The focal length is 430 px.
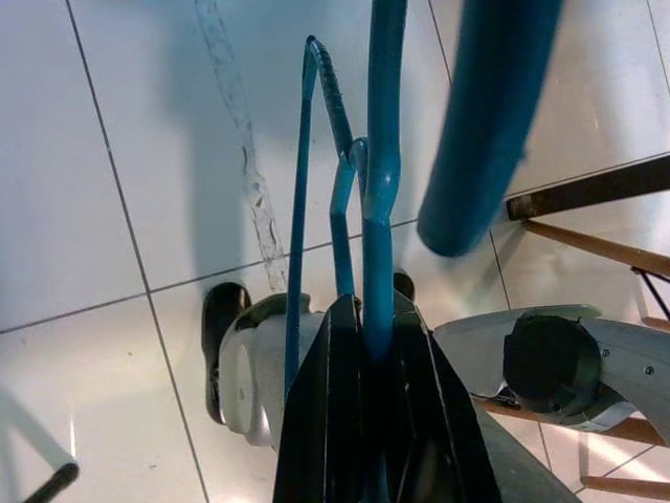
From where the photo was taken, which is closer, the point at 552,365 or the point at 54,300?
the point at 552,365

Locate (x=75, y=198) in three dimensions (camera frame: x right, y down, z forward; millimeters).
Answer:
(-353, -70, 567)

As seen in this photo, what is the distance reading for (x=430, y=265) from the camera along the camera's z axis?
2.422ft

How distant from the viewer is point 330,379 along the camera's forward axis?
2.78 inches

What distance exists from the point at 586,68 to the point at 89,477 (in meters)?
1.12

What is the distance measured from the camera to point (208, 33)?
62.2 cm

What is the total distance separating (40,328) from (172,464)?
25.5 cm

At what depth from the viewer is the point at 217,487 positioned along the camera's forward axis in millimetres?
606

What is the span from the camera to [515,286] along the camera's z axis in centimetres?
79.6

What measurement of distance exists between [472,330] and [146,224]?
17.74 inches

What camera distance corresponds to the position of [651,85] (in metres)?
0.91

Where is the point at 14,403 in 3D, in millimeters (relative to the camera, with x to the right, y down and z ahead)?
(-412, 194, 536)

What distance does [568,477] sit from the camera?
0.81 m

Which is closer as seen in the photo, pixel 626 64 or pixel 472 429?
pixel 472 429

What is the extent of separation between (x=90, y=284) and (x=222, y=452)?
0.979 ft

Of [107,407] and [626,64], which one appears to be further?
[626,64]

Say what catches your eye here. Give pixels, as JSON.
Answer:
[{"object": "blue hanger", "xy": [380, 177]}]

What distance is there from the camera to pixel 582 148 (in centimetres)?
86.3
